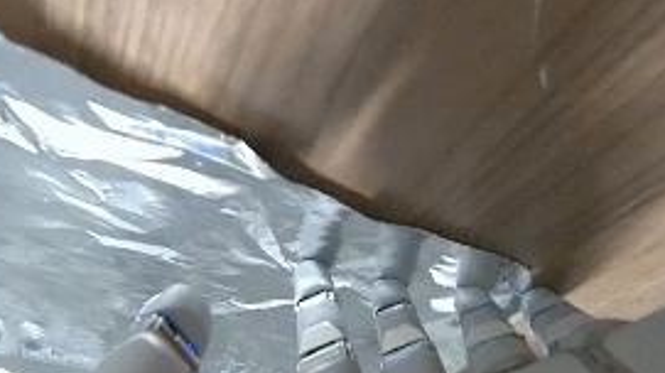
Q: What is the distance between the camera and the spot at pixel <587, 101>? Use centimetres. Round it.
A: 13 centimetres
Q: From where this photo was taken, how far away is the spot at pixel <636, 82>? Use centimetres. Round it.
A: 12 centimetres
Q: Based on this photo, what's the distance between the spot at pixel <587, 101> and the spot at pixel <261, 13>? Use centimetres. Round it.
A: 8 centimetres
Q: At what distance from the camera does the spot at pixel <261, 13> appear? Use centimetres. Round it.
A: 13 centimetres
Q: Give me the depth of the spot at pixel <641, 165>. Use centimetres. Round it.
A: 14 centimetres
